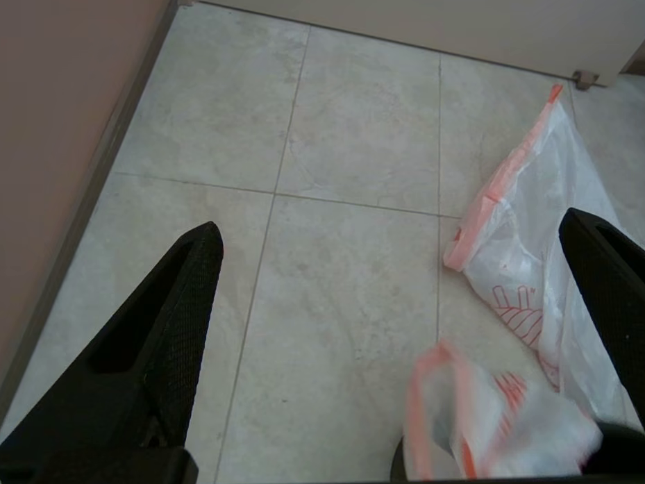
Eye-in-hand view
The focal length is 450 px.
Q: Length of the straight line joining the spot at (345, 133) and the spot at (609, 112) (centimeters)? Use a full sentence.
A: The estimated distance from the spot at (609, 112) to the spot at (345, 133) is 64.5 centimeters.
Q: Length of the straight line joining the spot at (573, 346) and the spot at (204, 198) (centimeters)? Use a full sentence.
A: The estimated distance from the spot at (204, 198) to the spot at (573, 346) is 66.5 centimeters.
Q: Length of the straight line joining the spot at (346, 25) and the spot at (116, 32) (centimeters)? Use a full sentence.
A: The estimated distance from the spot at (116, 32) to the spot at (346, 25) is 50.7 centimeters.
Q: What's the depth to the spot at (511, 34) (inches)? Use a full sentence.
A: Measured from the camera, the spot at (511, 34) is 40.0 inches away.
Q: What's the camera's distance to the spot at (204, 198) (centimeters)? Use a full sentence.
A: The spot at (204, 198) appears at a camera distance of 84.5 centimeters.
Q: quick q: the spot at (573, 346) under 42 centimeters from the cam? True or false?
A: False.
